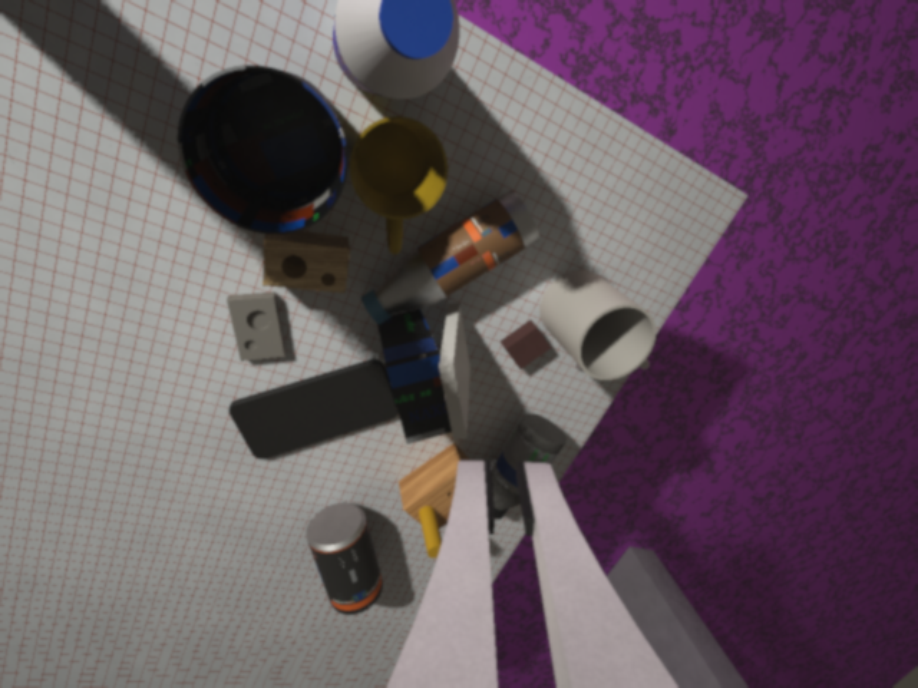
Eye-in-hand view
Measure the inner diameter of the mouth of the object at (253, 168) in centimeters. 8.7
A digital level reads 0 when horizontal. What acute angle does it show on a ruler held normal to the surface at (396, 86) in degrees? 26
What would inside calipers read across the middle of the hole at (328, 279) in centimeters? 1.2
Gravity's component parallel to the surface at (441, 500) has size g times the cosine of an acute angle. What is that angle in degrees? 88
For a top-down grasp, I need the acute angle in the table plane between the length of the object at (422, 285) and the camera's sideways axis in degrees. 29
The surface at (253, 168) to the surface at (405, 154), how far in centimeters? 12.2
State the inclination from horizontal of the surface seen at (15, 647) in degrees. 0
